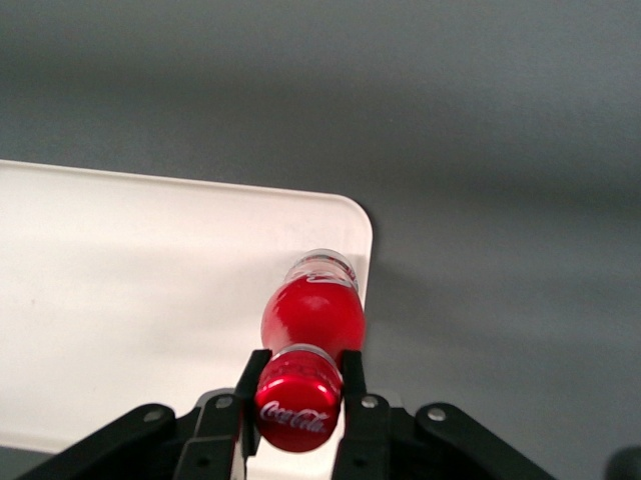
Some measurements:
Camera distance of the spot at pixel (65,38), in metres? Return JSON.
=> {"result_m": 0.323}
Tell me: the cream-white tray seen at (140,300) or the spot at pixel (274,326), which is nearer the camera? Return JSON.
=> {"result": "spot at pixel (274,326)"}
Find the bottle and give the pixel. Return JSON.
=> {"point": [312, 318]}
